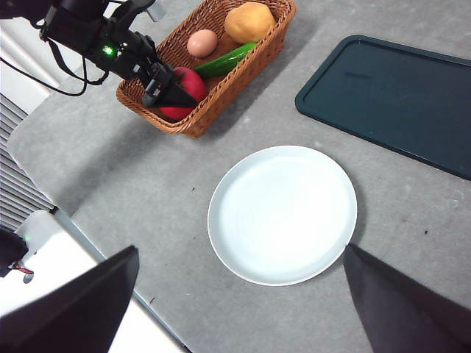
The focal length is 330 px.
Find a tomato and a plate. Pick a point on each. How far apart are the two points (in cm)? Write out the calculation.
Tomato: at (192, 82), depth ≈ 48.8 cm
Plate: at (282, 213), depth ≈ 41.7 cm
Difference in the image plane ≈ 22.2 cm
Depth difference = 48.8 - 41.7 = 7.1 cm
Total distance = √(difference in the image plane² + depth difference²) = √(22.2² + 7.1²) = 23.3 cm
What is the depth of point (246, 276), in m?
0.381
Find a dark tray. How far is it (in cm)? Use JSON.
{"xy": [401, 97], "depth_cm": 44.1}
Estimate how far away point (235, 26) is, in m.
0.531
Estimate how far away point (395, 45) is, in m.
0.485
